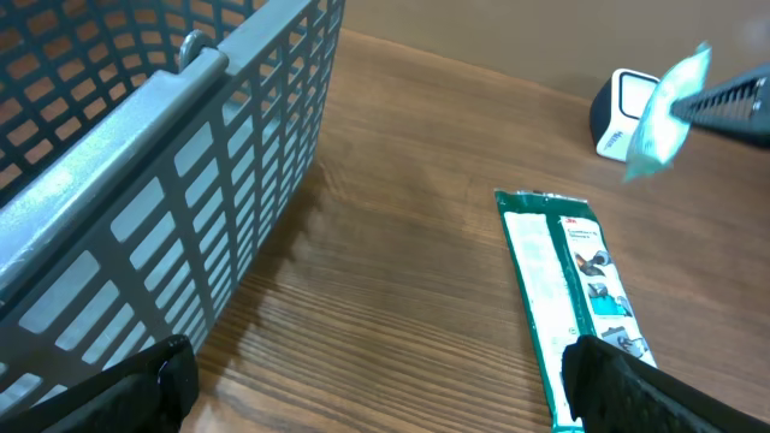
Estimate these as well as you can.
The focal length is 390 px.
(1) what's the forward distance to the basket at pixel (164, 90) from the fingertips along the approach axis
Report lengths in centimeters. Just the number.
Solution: 7.2
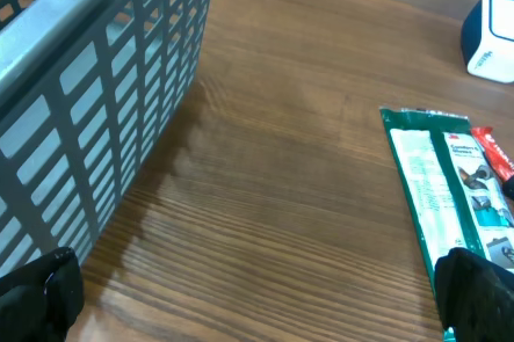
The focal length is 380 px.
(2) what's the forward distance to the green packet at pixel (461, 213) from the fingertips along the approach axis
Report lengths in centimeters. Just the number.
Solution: 27.5
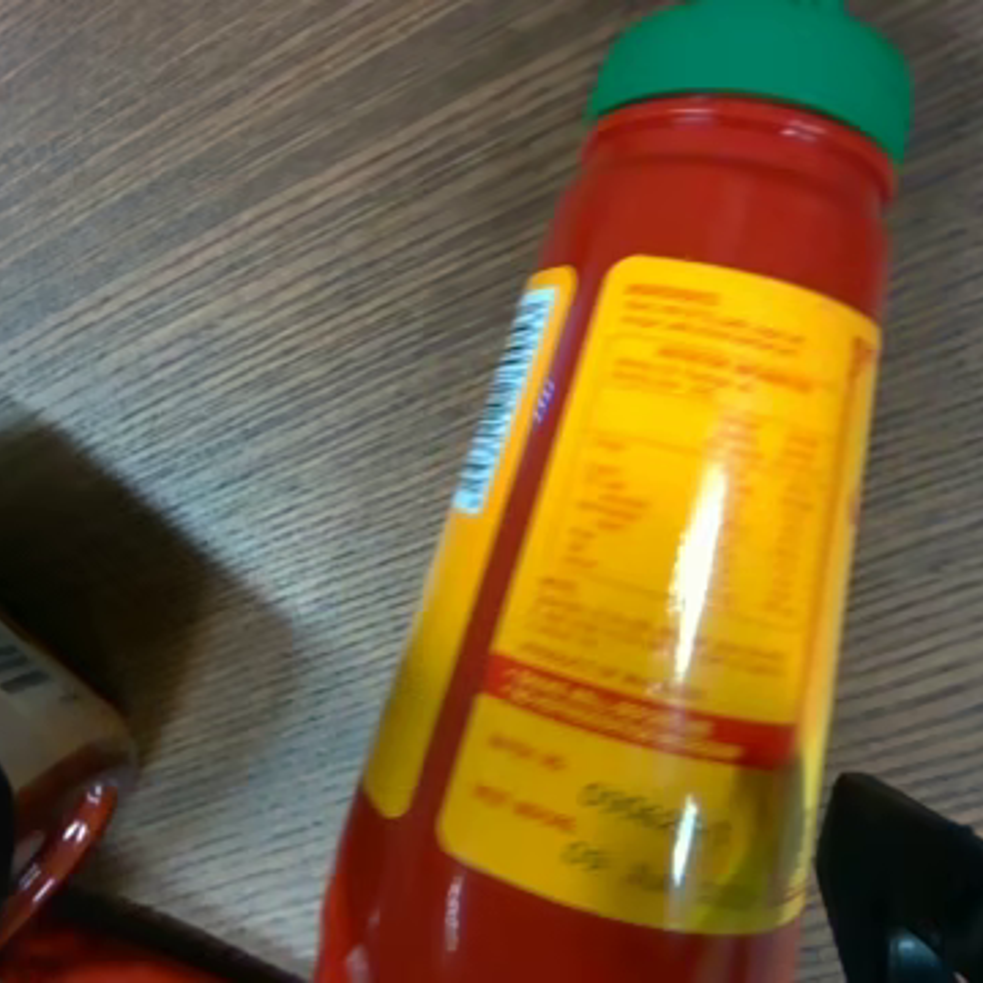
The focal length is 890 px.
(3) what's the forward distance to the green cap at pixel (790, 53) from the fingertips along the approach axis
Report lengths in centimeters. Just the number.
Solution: 4.5
